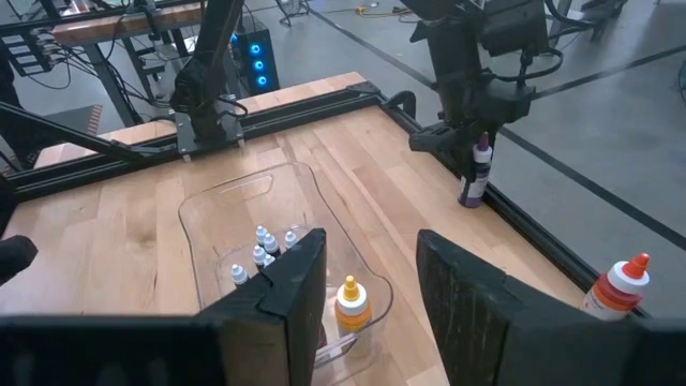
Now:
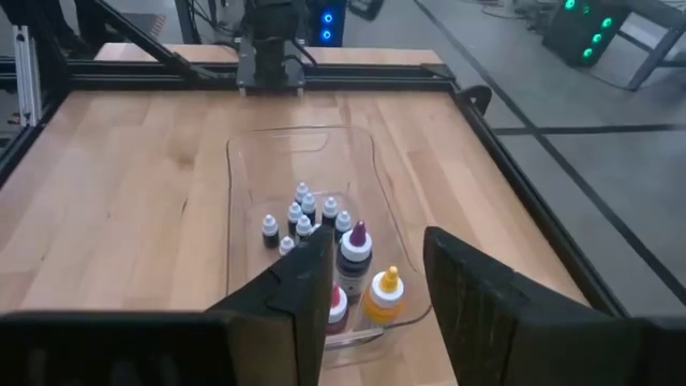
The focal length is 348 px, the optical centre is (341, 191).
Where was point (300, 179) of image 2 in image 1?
[257, 223]
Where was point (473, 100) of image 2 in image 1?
[400, 106]
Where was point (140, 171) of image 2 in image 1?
[104, 260]
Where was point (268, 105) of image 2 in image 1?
[214, 164]
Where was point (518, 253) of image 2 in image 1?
[472, 231]
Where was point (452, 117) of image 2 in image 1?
[386, 126]
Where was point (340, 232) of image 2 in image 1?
hidden
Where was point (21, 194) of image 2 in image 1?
out of view
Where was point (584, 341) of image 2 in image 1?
on the gripper
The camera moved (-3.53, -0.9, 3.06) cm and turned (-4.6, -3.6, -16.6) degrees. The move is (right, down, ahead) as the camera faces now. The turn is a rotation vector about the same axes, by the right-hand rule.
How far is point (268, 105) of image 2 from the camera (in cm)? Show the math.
Match in image 1: (214, 164)
Lens distortion: small
With the camera's turn undone = (214, 164) rotated by (4.6, 3.6, 16.6) degrees = (253, 105)
Disparity in x = 253 − 268 = -15 px
Pixels from centre = 253 − 341 = -88 px
Depth = (focal length × move right − pixels from centre × move ahead) / disparity = (348 × (-3.53) − (-88) × 3.06) / (-15) = (-1228.44 − (-269.28)) / (-15) = -959.16 / (-15) = 63.9 cm
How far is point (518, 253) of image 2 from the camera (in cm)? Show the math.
Match in image 1: (472, 231)
Lens distortion: small
With the camera's turn undone = (472, 231) rotated by (4.6, 3.6, 16.6) degrees = (482, 243)
Disparity in x = 482 − 518 = -36 px
Pixels from centre = 482 − 341 = 141 px
Depth = (focal length × move right − pixels from centre × move ahead) / disparity = (348 × (-3.53) − 141 × 3.06) / (-36) = (-1228.44 − 431.46) / (-36) = -1659.9 / (-36) = 46.1 cm
